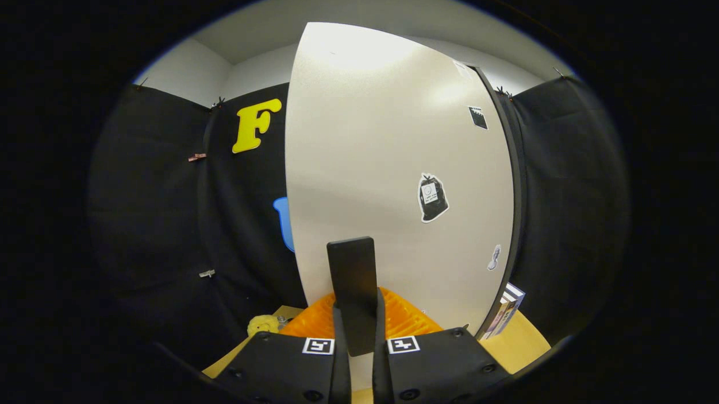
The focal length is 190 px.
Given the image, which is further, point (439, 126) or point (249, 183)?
point (249, 183)

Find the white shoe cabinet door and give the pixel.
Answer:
[391,145]

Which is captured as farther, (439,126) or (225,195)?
(225,195)

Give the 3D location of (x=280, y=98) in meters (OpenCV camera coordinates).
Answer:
(-0.390, -0.595, 0.742)

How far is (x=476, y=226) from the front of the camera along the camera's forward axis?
22.3 centimetres

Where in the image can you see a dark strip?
[517, 185]

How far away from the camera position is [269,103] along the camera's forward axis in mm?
742

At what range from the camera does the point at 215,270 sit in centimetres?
66.3

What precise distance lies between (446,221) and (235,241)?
86.2 cm

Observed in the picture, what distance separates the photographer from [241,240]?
2.348 ft

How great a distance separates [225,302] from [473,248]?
3.487ft

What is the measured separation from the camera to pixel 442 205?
20.2cm

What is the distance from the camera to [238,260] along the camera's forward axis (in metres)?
0.714

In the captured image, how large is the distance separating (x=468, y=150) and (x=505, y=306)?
20.35 inches

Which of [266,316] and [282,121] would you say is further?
[282,121]

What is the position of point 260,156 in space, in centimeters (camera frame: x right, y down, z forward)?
(-44.4, -23.9, 74.0)

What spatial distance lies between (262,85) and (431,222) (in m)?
1.171

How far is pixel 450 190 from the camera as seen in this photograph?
20.5cm

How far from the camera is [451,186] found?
0.205 m
